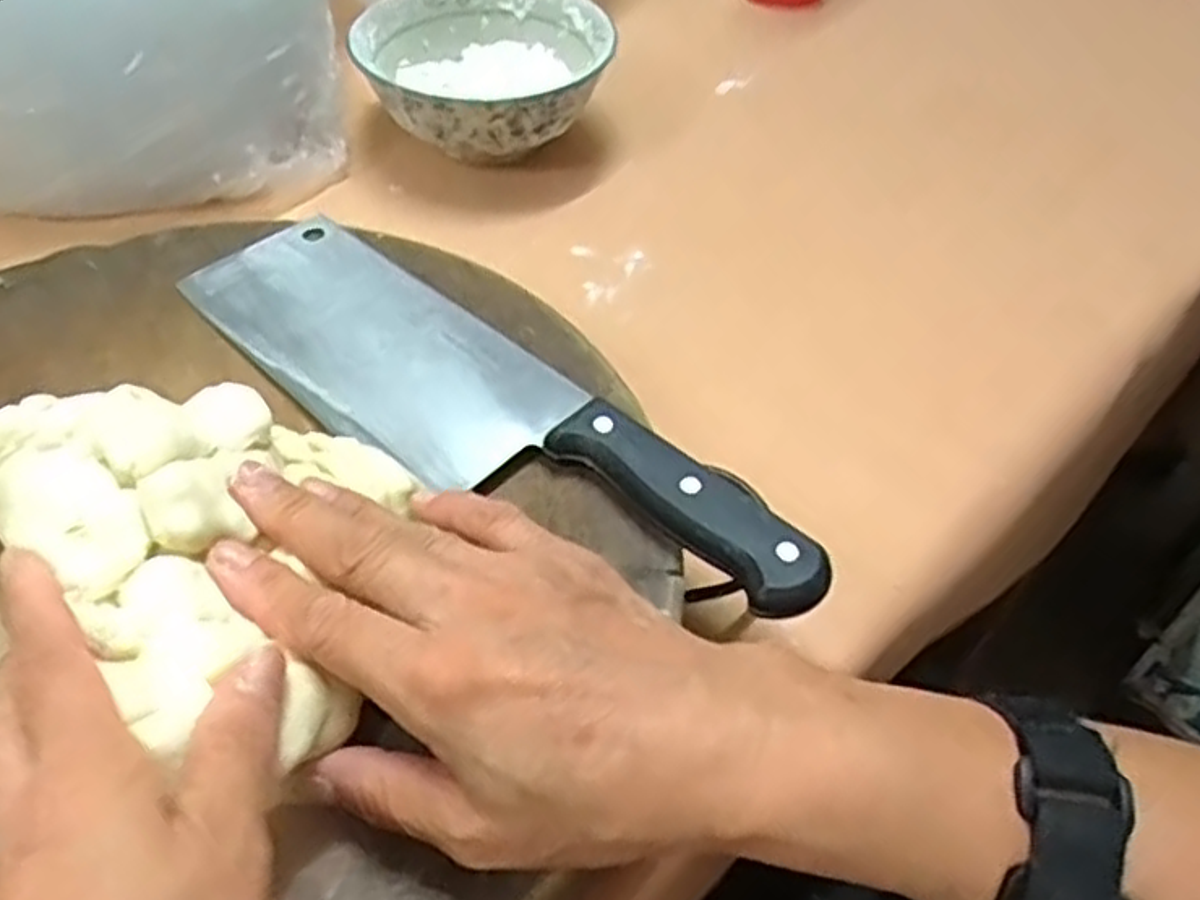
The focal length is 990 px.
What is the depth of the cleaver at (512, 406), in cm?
37.9
